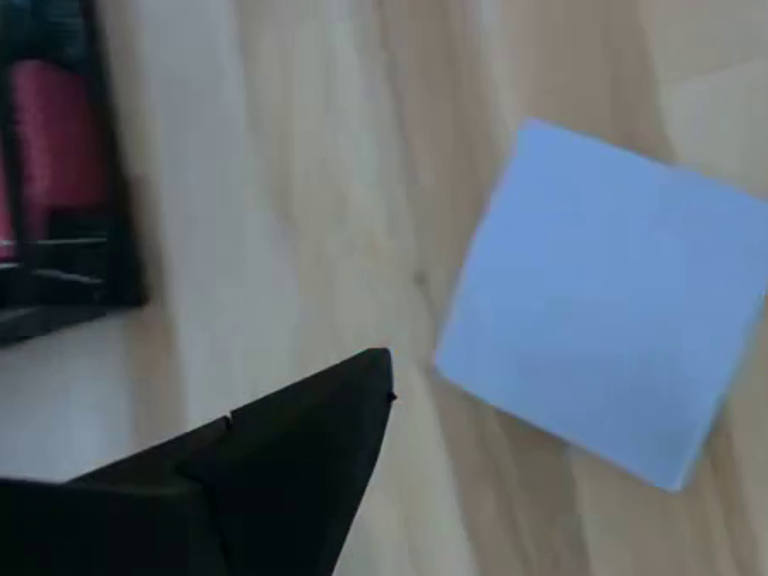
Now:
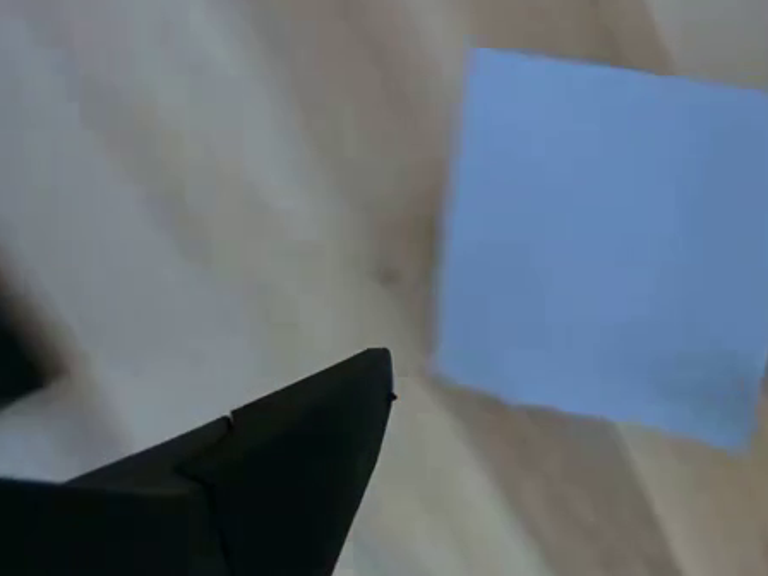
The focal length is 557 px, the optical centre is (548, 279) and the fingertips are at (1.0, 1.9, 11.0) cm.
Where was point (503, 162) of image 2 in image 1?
[530, 206]
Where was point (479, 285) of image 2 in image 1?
[488, 298]
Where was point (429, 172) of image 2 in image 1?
[476, 207]
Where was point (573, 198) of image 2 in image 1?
[577, 244]
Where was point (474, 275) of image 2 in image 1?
[486, 289]
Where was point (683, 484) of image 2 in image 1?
[617, 519]
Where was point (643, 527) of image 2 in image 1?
[573, 555]
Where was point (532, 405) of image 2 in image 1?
[503, 411]
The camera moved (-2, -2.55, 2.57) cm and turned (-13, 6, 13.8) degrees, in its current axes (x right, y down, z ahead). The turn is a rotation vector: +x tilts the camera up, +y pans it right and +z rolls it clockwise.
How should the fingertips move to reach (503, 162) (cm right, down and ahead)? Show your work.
In image 1: (530, 206)
Lens distortion: small
With the camera's turn undone = (530, 206) rotated by (13, -6, -13.8) degrees = (435, 85)
Shift in y = 85 - 162 = -77 px
Pixels from centre = 85 - 279 = -194 px
Depth = (focal length * move down - pixels from centre * move ahead) / shift = (557 * (-2.55) - (-194) * 2.57) / (-77) = (-1420.35 - (-498.58)) / (-77) = -921.77 / (-77) = 12.0 cm
Right of the camera = (x - centre x) * depth / focal length = (503 - 548) * 12.0 / 557 = -1.0 cm
Down from the camera = (y - centre y) * depth / focal length = (162 - 279) * 12.0 / 557 = -2.5 cm
Offset = (right, down, depth) - fingertips = (-1.0, -2.5, 12.0) - (1.0, 1.9, 11.0) = (-2.0, -4.4, 1.0) cm
Would closing now pinch that exact spot? no
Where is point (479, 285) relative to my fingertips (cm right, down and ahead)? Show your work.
In image 1: (488, 298)
Lens distortion: small
With the camera's turn undone = (488, 298) rotated by (13, -6, -13.8) degrees = (418, 192)
Shift in y = 192 - 285 = -93 px
Pixels from centre = 192 - 279 = -87 px
Depth = (focal length * move down - pixels from centre * move ahead) / shift = (557 * (-2.55) - (-87) * 2.57) / (-93) = (-1420.35 - (-223.59)) / (-93) = -1196.76 / (-93) = 12.9 cm
Right of the camera = (x - centre x) * depth / focal length = (479 - 548) * 12.9 / 557 = -1.6 cm
Down from the camera = (y - centre y) * depth / focal length = (285 - 279) * 12.9 / 557 = 0.1 cm
Offset = (right, down, depth) - fingertips = (-1.6, 0.1, 12.9) - (1.0, 1.9, 11.0) = (-2.6, -1.8, 1.9) cm
Would closing now pinch that exact spot? no
